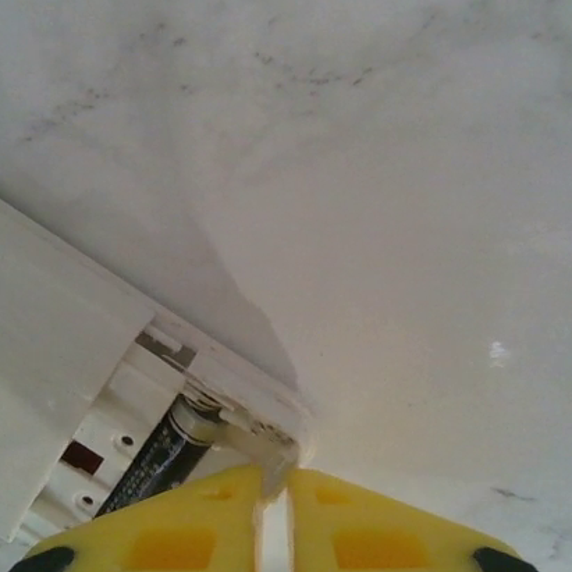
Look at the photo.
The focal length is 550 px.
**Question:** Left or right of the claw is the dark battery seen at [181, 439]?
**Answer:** left

